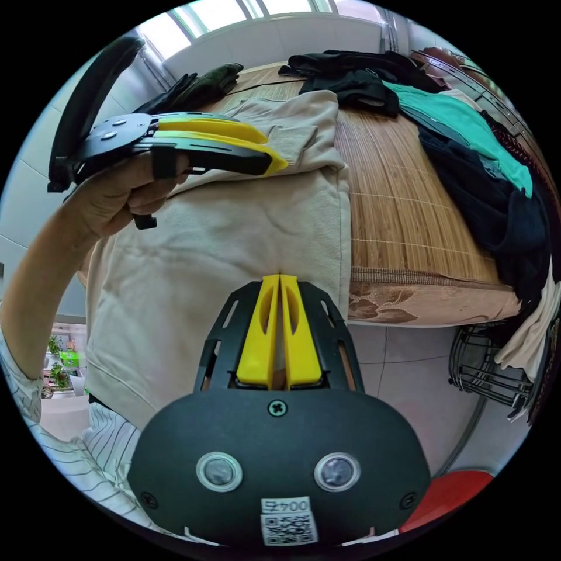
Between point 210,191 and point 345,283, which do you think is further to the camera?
point 210,191

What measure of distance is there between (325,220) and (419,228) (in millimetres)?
129

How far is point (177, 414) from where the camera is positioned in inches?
1.54

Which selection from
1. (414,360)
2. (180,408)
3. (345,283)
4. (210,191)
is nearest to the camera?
(180,408)

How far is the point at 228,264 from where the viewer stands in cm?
18.7

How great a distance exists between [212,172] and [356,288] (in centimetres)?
25.5

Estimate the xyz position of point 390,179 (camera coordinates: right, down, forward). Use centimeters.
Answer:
(16.1, -15.7, 18.0)

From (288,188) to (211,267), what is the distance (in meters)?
0.143

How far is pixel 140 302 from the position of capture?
20.8 centimetres

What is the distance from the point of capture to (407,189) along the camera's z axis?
170 mm

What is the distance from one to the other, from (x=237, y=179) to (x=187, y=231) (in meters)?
0.105

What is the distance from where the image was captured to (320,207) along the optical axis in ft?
0.582

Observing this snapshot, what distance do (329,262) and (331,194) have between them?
3.54 inches

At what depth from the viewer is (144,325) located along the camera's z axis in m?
0.197

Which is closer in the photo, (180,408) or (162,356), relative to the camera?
(180,408)

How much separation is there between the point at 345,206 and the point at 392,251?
77 millimetres

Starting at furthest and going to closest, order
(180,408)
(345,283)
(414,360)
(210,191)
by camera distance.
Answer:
1. (414,360)
2. (210,191)
3. (345,283)
4. (180,408)

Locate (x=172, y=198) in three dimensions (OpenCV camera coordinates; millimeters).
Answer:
(-196, -154, 229)

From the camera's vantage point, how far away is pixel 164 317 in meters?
0.190

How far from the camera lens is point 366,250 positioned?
0.170 metres

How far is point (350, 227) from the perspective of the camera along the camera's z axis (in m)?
0.180

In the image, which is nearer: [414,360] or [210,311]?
[210,311]

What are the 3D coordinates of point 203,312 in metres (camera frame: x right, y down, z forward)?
(-0.093, 0.032, 0.178)
